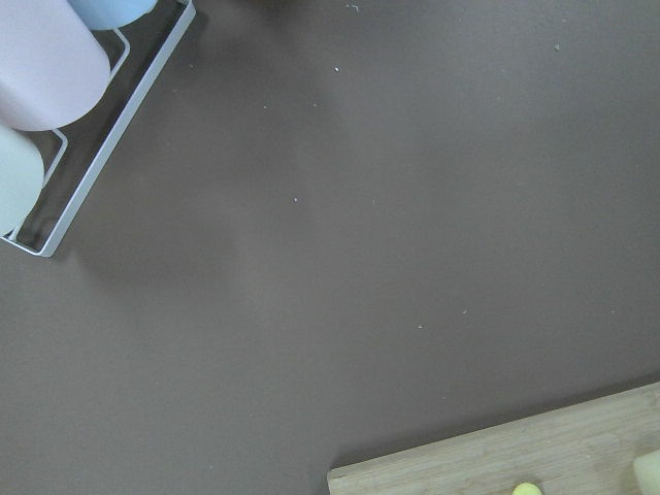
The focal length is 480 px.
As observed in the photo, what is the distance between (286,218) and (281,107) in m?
0.09

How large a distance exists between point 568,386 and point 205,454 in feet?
0.89

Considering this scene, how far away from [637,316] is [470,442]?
165 millimetres

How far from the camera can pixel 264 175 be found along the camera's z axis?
0.37 metres

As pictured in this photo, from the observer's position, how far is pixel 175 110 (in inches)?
14.80

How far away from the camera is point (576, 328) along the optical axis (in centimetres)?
36.5

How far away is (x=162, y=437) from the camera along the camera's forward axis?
0.35 m

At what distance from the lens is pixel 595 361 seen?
0.36 meters

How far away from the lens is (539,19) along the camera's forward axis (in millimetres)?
395

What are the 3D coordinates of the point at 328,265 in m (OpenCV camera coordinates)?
(-0.002, 0.012, 0.365)

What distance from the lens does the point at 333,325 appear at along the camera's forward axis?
36.0 cm

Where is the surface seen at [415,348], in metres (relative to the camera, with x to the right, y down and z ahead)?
(0.063, 0.073, 0.359)

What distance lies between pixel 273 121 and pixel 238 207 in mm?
74

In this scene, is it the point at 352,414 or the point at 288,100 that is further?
the point at 288,100

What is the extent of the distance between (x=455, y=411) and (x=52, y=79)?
33.7 centimetres

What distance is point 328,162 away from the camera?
0.38 metres

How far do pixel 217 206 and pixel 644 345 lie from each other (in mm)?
343

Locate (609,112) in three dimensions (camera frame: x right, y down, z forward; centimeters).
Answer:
(22.6, -11.1, 38.7)

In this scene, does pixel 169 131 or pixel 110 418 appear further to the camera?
pixel 169 131

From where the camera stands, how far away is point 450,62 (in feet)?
1.27
